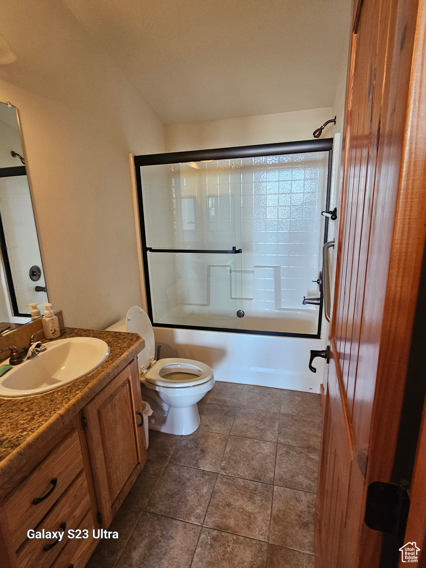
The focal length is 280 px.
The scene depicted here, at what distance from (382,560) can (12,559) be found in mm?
945

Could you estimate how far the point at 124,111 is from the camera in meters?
2.14

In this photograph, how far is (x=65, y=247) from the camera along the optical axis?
164cm

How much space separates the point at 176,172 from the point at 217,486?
2.58 metres

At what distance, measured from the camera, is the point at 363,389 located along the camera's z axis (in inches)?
18.3

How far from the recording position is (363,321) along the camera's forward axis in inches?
19.5

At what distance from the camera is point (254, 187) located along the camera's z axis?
9.54ft

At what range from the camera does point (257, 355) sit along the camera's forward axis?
7.98 ft

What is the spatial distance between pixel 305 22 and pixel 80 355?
7.42ft

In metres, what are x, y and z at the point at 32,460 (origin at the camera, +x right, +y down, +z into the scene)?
(-0.55, 0.53, 0.84)

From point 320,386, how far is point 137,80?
289 cm

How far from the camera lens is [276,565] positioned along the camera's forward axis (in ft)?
3.94

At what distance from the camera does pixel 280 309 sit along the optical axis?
3.04 metres

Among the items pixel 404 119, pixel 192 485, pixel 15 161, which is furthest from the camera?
pixel 192 485

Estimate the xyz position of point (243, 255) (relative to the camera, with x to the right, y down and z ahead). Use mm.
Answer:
(339, -314, 3074)

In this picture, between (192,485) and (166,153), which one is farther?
(166,153)

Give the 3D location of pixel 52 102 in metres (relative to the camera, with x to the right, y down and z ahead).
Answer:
(-0.88, -1.00, 1.52)

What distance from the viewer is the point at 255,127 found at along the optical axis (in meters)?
2.73

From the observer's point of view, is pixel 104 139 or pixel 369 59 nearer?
pixel 369 59

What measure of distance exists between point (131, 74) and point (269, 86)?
1.08m

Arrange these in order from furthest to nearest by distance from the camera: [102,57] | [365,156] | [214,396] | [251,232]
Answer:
[251,232]
[214,396]
[102,57]
[365,156]

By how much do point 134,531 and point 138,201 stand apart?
2.21 meters

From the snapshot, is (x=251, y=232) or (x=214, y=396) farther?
(x=251, y=232)
